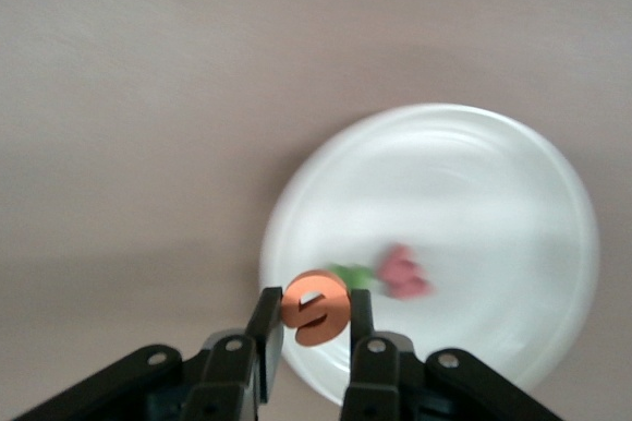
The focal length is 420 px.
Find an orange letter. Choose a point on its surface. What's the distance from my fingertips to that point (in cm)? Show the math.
Where the fingertips would meet: pixel (318, 314), depth ≈ 16.4 cm
Orange letter: pixel (319, 317), depth ≈ 15.1 cm
Ahead = object depth - fingertip depth = 15.1 - 16.4 = -1.3 cm
Right of the fingertips ≈ 0.1 cm
Down from the fingertips ≈ -0.4 cm
Straight-line distance = √(ahead² + right² + down²) = √((-1.3)² + 0.1² + (-0.4)²) = 1.4 cm
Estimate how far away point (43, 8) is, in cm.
22.4
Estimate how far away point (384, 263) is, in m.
0.264
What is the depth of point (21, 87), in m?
0.228
